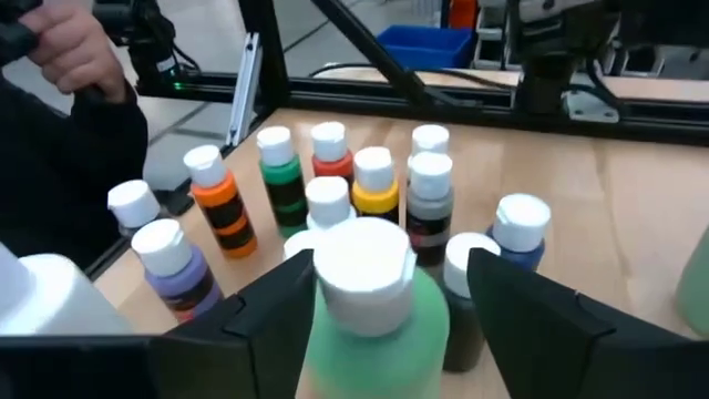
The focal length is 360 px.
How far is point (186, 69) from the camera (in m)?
0.623
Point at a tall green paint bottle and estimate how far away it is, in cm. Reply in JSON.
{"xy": [377, 331], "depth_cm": 9.7}
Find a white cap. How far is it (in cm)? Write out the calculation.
Position in the image: (360, 261)
Edge pixels: (352, 220), (387, 332)
Span in the image = √((387 - 352)² + (332 - 220)²) = 117 px
Physical span ≈ 3.2 cm
Depth = focal length × physical span / span in the image = 360 × 3.2 / 117 = 9.8 cm
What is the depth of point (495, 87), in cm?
51.7
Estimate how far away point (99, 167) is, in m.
0.545
